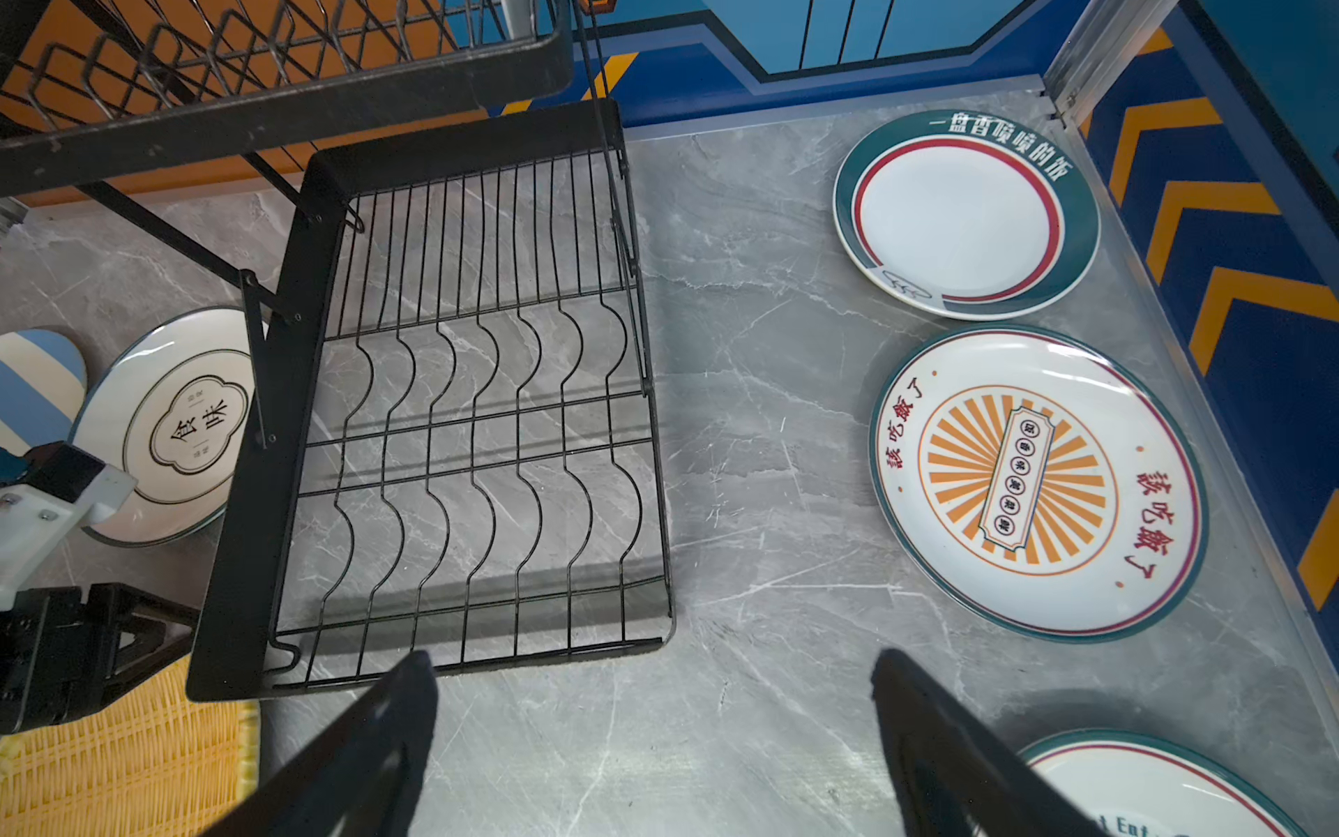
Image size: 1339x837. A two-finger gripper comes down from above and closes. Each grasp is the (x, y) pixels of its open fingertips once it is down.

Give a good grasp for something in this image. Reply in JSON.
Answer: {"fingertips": [[563, 628], [566, 681]]}

